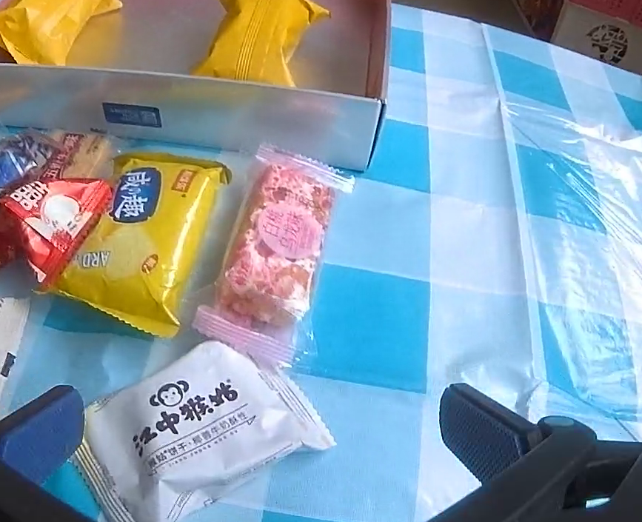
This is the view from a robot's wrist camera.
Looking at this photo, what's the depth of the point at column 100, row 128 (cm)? 27.6cm or so.
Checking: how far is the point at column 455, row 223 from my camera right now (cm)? 27.5cm.
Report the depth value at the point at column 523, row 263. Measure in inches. Estimated at 10.5in.
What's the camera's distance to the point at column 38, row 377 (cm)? Roughly 20.1cm.
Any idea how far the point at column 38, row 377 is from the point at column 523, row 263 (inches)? roughly 9.1in
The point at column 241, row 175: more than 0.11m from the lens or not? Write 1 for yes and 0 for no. 1
